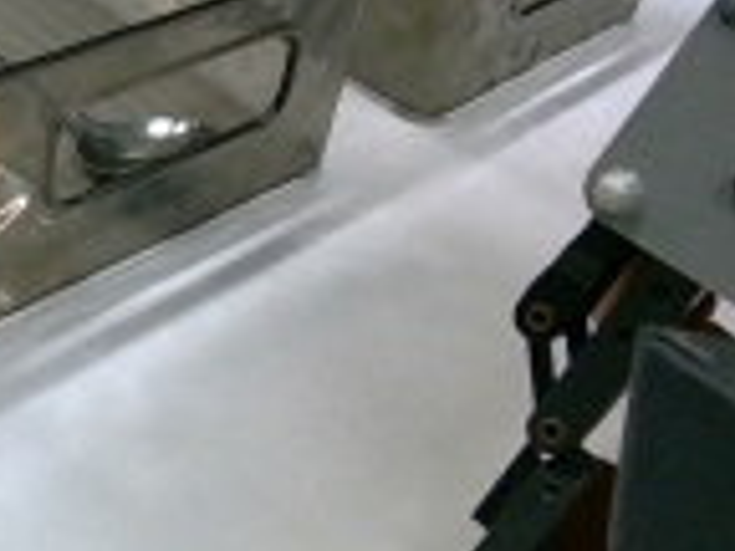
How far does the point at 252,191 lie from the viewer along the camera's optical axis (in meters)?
0.334

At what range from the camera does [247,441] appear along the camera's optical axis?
0.879ft

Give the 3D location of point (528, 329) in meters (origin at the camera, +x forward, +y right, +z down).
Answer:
(0.223, 0.030, 0.011)

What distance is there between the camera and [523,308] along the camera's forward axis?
0.730 ft

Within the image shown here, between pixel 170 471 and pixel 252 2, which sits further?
pixel 252 2

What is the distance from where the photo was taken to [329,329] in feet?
0.999

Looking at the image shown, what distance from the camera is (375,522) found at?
0.848 ft

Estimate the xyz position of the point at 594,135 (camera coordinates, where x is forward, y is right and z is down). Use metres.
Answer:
(0.416, 0.077, -0.049)

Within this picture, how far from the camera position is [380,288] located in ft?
1.061

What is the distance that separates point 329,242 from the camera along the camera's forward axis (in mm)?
334

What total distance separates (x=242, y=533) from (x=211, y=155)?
0.110 metres

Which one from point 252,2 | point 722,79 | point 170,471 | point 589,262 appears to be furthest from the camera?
point 252,2

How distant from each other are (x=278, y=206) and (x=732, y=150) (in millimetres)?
202

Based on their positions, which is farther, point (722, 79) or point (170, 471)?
point (170, 471)

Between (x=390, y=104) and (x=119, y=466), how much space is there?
192mm

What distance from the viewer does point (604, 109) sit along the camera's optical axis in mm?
430

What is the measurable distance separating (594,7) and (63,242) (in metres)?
0.254

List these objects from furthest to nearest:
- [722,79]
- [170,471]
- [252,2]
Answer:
[252,2] → [170,471] → [722,79]

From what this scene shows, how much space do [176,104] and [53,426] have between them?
11.4cm

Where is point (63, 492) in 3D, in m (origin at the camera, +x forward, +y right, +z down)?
(0.241, -0.068, 0.049)

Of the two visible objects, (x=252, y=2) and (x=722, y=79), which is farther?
(x=252, y=2)

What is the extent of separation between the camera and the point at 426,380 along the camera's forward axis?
299 millimetres

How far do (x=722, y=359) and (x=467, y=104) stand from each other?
0.324 meters
